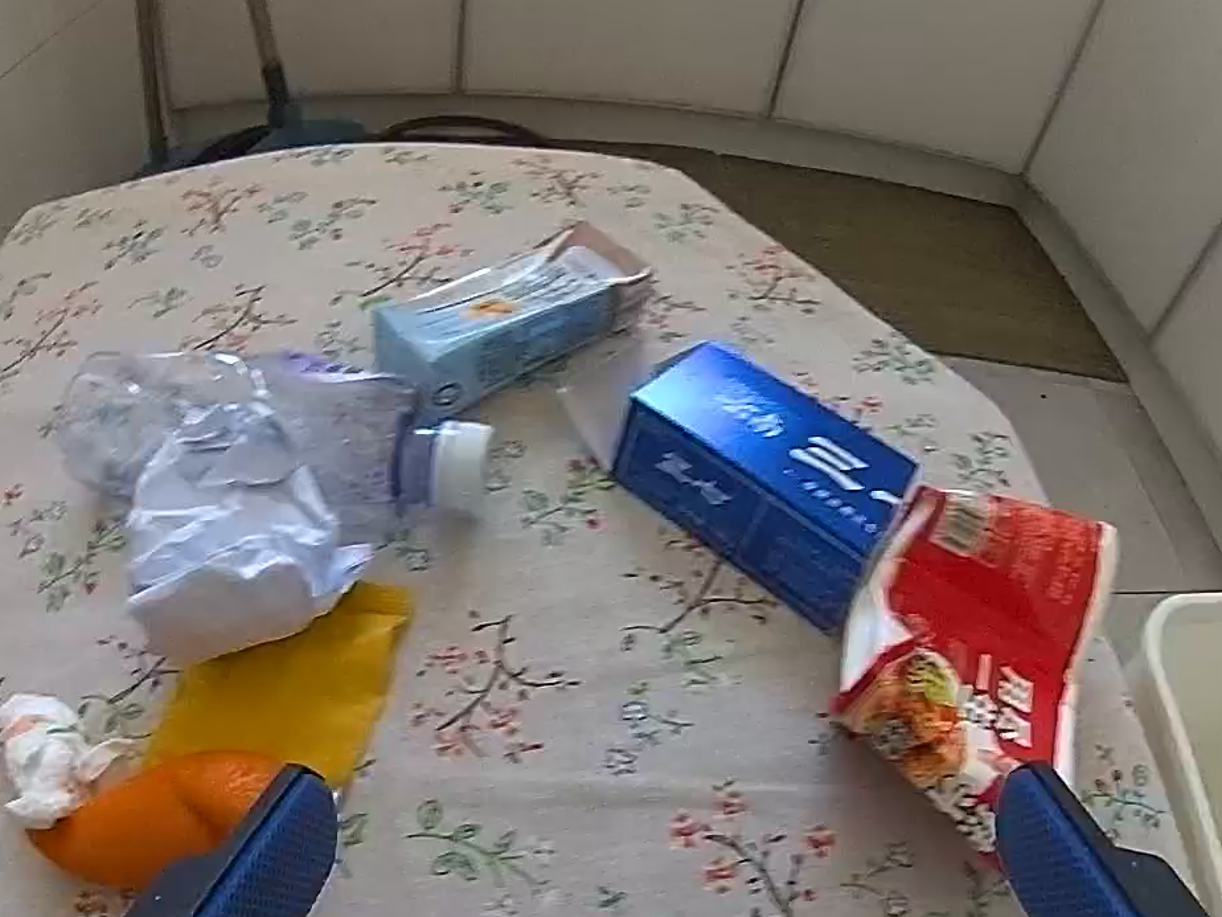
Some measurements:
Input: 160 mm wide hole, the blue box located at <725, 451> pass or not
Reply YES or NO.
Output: YES
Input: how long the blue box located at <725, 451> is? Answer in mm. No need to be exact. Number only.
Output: 104
